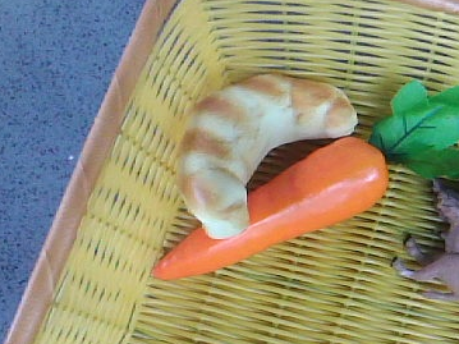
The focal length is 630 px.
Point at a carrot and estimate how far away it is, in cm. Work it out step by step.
Pixel: (340, 179)
Edge pixels: (154, 273), (384, 158)
Apparent size = √((384 - 154)² + (273 - 158)²) = 257 px
Physical size ≈ 14.2 cm
Depth = focal length · physical size / apparent size = 630 · 14.2 / 257 = 34.8 cm
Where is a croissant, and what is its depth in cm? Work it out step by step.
Pixel: (261, 113)
Edge pixels: (184, 199), (314, 81)
Apparent size = √((314 - 184)² + (199 - 81)²) = 176 px
Physical size ≈ 10.0 cm
Depth = focal length · physical size / apparent size = 630 · 10.0 / 176 = 35.8 cm
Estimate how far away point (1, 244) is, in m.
0.374
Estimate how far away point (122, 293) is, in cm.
33.9
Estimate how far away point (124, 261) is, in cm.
33.7
